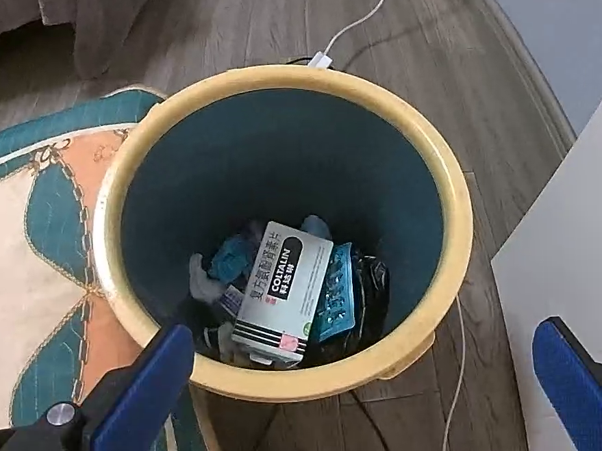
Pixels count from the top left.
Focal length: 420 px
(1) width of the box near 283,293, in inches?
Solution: Around 2.8 inches across.
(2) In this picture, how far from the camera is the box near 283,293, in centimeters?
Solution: Roughly 39.4 centimeters.
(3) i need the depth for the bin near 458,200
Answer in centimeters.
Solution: The bin near 458,200 sits about 28.5 centimeters away.
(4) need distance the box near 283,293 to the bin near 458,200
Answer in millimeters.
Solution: The distance is about 198 millimeters.
